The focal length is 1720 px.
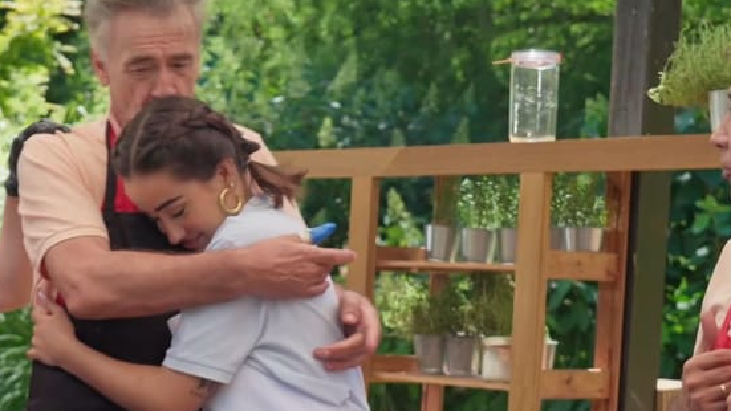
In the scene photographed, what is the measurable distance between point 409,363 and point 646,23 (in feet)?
3.70

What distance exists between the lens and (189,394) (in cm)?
218

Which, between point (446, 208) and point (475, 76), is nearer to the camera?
point (446, 208)

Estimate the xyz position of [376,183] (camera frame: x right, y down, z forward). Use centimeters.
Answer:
(3, -6, 451)

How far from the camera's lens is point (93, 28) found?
2.47 meters

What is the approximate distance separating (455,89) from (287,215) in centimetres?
877

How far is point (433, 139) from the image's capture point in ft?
35.8

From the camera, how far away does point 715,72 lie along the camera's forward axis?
3626 mm

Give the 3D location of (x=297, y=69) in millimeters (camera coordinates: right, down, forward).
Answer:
(-475, -952, 12115)

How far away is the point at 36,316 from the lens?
2.36m

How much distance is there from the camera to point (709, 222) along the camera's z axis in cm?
770

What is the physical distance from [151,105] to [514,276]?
225 cm

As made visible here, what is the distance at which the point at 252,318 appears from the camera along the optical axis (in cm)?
222

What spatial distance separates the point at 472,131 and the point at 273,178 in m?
8.57

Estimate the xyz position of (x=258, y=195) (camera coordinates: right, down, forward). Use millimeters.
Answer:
(-146, -14, 2339)

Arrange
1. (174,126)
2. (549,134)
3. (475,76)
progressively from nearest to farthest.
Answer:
(174,126) < (549,134) < (475,76)

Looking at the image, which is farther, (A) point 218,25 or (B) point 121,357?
(A) point 218,25

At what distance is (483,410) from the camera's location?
6048mm

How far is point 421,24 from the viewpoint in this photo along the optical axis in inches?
437

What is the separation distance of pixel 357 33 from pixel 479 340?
711 centimetres

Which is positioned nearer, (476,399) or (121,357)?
(121,357)

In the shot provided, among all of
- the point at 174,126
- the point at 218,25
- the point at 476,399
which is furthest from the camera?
the point at 218,25

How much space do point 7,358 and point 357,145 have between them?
283 centimetres
